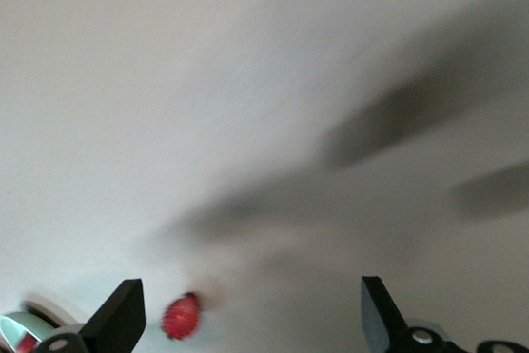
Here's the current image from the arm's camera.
Q: How far must the arm move sideways so the gripper is aligned with the loose berry near [181, 317]? I need it in centimetres.
A: left 6.8 centimeters
Q: Teleop check — nudging the hand 8 centimeters forward, would it still be short of the loose berry near [181, 317]?
A: yes
Q: The loose berry near [181, 317]: does the gripper go up or down in its camera picture to point straight at it?
A: down
